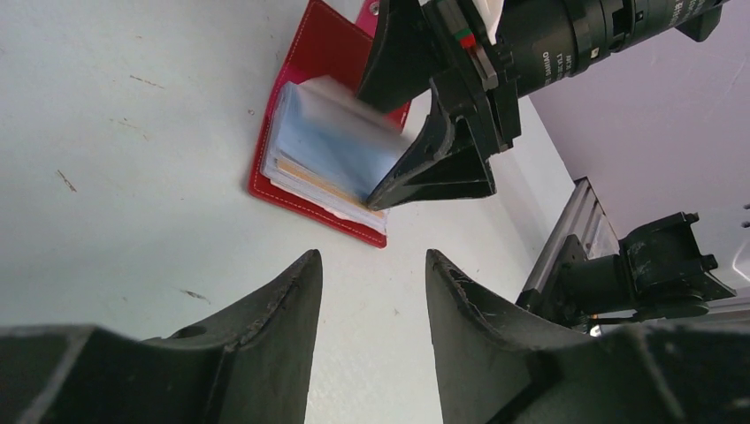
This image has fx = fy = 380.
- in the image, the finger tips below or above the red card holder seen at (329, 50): Below.
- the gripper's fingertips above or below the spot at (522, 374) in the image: Above.
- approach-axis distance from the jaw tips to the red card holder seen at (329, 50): 7 inches.
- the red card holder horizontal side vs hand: Left.
